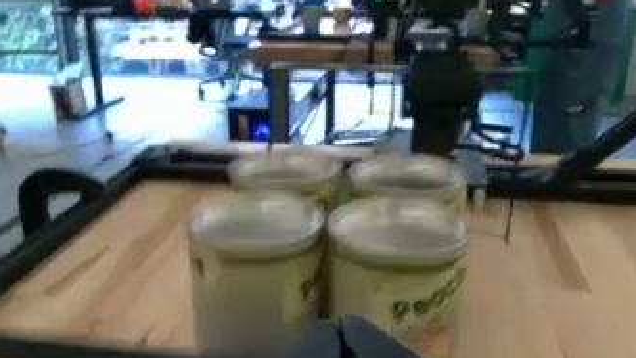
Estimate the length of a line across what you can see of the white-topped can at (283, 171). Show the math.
Physical size ≈ 6.6 cm
Edges: (236, 160), (338, 185)
Size in pixels = √((338 - 236)² + (185 - 160)²) = 105 px
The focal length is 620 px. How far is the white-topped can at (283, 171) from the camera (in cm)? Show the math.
Distance = focal length × physical size / size in pixels = 620 × 6.6 / 105 = 39.0 cm
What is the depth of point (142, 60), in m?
4.947
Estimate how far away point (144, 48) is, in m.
4.898
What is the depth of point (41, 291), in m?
0.534
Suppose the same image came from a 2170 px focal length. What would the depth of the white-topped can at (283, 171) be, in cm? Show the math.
Distance = focal length × physical size / size in pixels = 2170 × 6.6 / 105 = 136.4 cm
